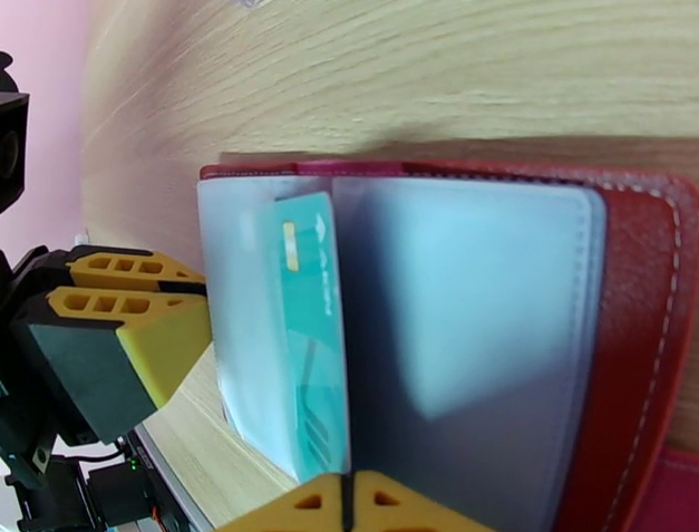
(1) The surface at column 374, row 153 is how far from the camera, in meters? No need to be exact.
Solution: 0.10 m
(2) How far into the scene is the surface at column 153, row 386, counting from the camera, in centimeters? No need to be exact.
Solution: 15 cm
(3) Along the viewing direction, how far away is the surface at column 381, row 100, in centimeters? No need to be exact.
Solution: 10 cm
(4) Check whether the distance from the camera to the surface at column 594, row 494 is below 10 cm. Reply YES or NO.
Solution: YES
